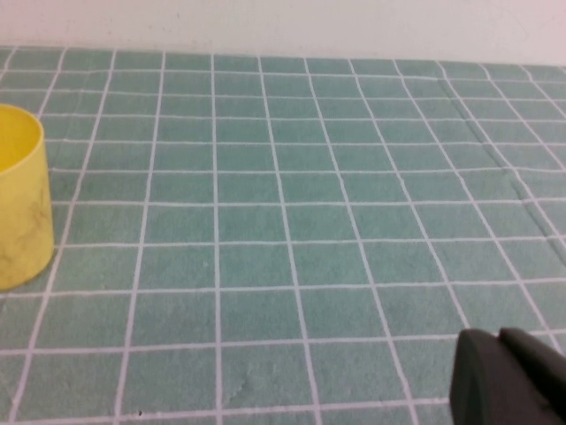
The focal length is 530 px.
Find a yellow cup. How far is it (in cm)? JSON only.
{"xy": [26, 221], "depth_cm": 28.6}
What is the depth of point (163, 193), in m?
0.390
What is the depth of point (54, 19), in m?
0.540
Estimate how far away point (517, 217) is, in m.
0.407
